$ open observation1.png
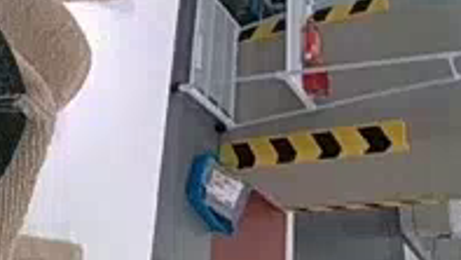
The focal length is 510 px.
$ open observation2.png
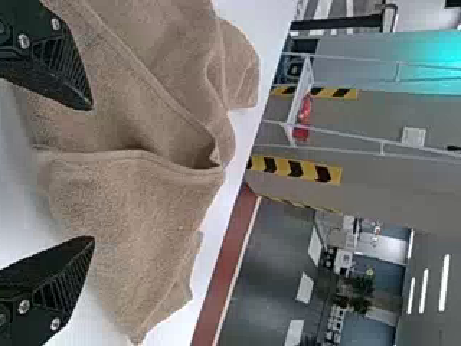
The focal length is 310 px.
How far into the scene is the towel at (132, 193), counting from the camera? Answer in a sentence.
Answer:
The towel at (132, 193) sits 0.9 ft from the camera.
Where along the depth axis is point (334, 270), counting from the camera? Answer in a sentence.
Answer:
In camera coordinates, point (334, 270) has a depth of 30.4 ft.
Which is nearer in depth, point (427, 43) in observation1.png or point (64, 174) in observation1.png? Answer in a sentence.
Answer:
Between point (427, 43) in observation1.png and point (64, 174) in observation1.png, the lens is nearest to point (64, 174) in observation1.png.
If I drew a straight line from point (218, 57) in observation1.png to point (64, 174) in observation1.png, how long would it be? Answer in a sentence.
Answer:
The direct distance between point (218, 57) in observation1.png and point (64, 174) in observation1.png works out to 6.5 ft.
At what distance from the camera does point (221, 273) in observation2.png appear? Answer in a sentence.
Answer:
The depth of point (221, 273) in observation2.png is 8.9 ft.
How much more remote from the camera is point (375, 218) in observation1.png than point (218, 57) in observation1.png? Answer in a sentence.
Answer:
Depth-wise, point (375, 218) in observation1.png exceeds point (218, 57) in observation1.png by 9.7 ft.
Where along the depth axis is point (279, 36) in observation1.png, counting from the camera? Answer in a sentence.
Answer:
The z-distance from the camera to point (279, 36) in observation1.png is 7.9 ft.
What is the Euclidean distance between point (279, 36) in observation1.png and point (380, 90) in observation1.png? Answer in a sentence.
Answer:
Between point (279, 36) in observation1.png and point (380, 90) in observation1.png, the distance is 1.9 ft.
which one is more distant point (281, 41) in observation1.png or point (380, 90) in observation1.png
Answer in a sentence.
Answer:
Between point (380, 90) in observation1.png and point (281, 41) in observation1.png, the one that lies farther from the camera is point (281, 41) in observation1.png.
